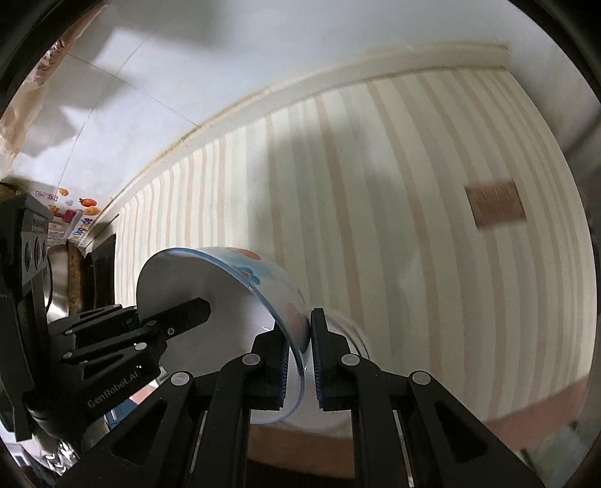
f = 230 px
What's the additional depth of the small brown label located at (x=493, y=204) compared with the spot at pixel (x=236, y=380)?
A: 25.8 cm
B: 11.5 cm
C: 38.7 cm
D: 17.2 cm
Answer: B: 11.5 cm
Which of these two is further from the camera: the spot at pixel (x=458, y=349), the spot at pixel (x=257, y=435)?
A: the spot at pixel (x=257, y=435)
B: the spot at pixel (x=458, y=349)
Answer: A: the spot at pixel (x=257, y=435)
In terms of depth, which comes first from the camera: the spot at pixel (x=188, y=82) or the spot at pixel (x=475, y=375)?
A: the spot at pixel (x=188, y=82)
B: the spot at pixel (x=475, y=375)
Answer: B: the spot at pixel (x=475, y=375)
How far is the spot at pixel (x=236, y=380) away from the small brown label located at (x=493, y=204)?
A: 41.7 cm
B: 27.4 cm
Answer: B: 27.4 cm
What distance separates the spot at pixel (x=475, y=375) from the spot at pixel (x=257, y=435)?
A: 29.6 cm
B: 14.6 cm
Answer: A: 29.6 cm
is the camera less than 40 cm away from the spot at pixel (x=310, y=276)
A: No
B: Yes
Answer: B: Yes
